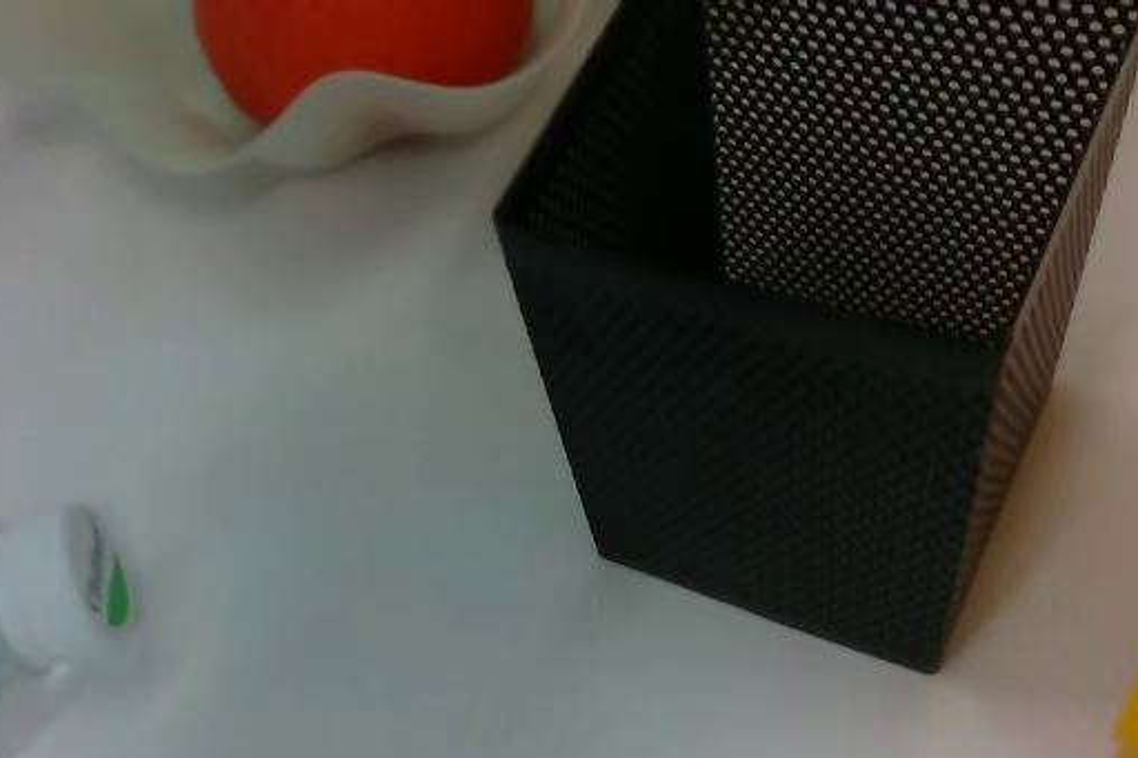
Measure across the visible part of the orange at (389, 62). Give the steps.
Physical size ~ 7.5 cm
Edge pixels: (212, 62), (516, 62)
Size in the image = 516 - 212 = 304 px
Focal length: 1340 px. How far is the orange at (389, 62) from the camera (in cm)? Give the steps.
Depth = focal length * physical size / size in the image = 1340 * 7.5 / 304 = 33.1 cm
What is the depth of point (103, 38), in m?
0.365
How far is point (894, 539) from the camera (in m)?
0.213
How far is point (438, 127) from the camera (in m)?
0.325
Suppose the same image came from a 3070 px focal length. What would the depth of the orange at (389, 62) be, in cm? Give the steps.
Depth = focal length * physical size / size in the image = 3070 * 7.5 / 304 = 75.7 cm
